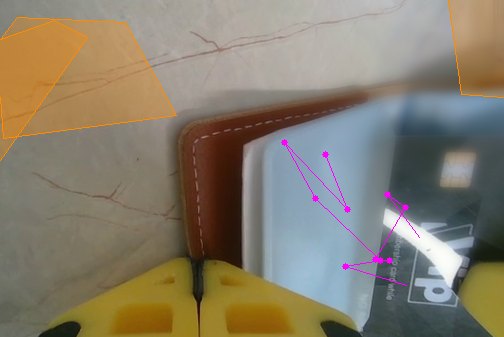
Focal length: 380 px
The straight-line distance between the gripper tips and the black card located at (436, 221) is 72 mm.
